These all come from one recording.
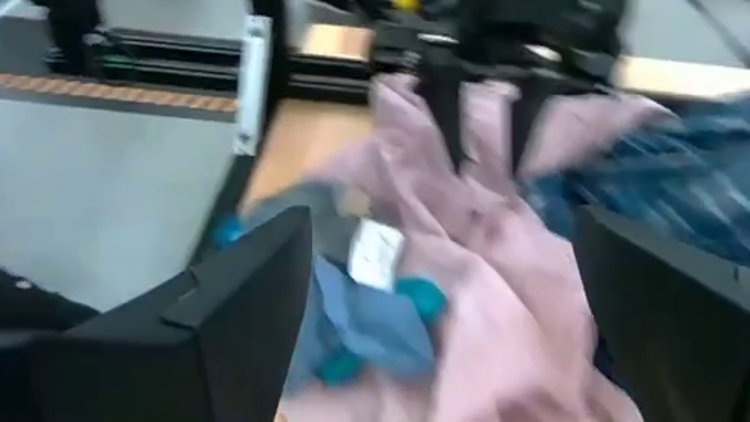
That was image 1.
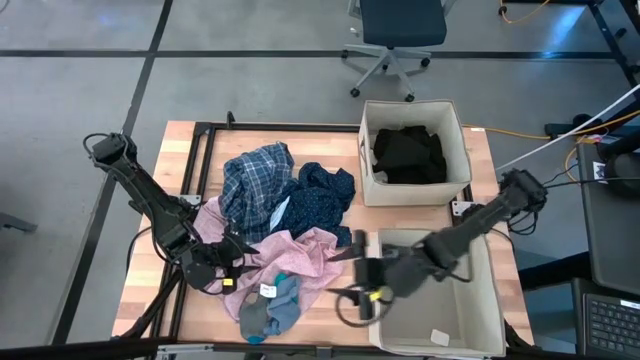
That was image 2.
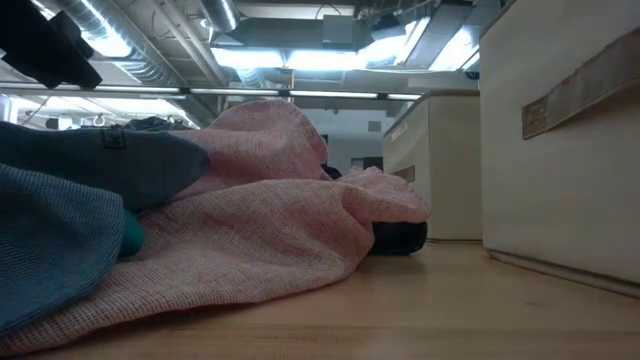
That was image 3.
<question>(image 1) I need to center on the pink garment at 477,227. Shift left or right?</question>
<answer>Right for the pink garment at 477,227.</answer>
